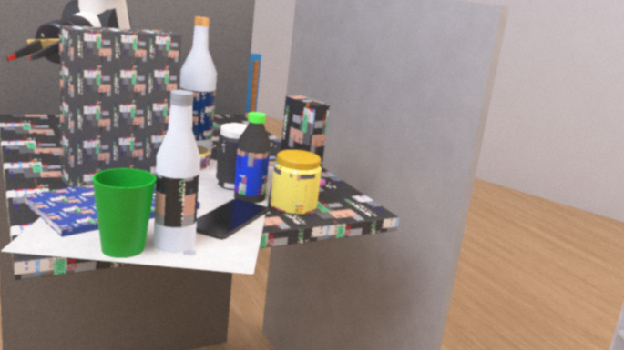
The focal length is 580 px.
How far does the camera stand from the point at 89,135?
1.031 meters

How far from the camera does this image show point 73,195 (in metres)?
0.980

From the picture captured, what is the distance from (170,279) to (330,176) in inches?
31.08

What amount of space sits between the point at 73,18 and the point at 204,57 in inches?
10.30

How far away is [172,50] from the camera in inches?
42.34

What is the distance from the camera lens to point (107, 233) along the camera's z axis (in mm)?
805

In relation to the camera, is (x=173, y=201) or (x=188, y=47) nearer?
(x=173, y=201)

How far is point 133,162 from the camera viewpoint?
1099 mm

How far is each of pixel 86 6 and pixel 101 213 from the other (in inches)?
21.38

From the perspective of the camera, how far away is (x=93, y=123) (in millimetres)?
1027

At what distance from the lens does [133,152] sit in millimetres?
1092

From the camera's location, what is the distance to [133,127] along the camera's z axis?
1.076 m

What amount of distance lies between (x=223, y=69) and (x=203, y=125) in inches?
17.42

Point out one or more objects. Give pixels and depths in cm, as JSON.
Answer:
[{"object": "bottle", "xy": [252, 161], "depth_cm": 104.1}, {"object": "box", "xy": [114, 98], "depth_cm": 103.6}, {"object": "phone", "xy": [229, 218], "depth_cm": 96.9}, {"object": "jar", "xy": [295, 182], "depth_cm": 100.9}]

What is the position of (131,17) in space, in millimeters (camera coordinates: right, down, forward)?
(-465, -408, 1505)

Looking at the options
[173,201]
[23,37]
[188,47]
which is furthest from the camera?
[188,47]

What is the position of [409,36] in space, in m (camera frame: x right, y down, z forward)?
(0.215, -0.306, 1.257)
